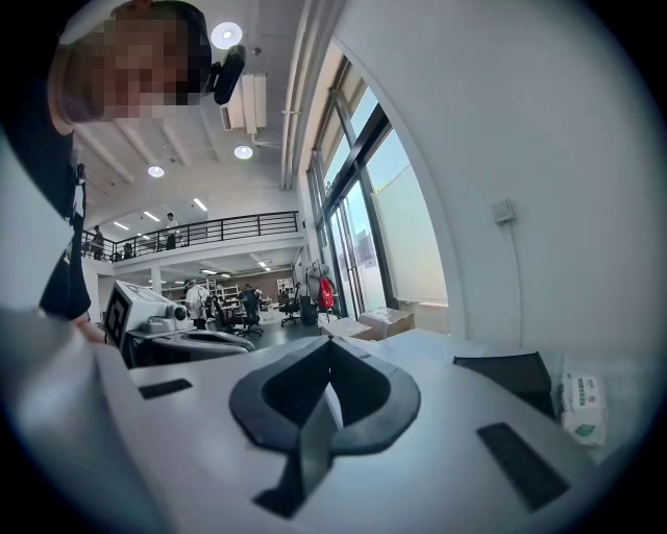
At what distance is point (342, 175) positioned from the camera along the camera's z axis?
7.347 feet

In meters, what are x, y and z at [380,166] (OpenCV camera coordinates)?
(0.560, -1.115, 1.637)

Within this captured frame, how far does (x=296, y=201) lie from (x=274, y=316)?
3.806 metres

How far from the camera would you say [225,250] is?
4.260m

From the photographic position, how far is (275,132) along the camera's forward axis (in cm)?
353.0

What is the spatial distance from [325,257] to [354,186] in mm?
2093

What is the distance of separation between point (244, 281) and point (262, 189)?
3.144 metres

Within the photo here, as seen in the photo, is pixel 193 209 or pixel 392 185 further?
pixel 193 209

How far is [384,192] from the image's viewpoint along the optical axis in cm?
165.6

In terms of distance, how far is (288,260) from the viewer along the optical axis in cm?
516.1

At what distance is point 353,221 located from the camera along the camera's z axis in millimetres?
2406

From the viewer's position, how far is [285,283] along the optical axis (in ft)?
17.096

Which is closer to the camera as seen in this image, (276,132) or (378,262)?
(378,262)

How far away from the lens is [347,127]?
6.362 feet

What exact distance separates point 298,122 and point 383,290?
4.161 meters

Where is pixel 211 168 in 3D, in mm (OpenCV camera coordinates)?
(-4273, -3269, 4213)

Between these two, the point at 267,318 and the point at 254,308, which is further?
the point at 267,318
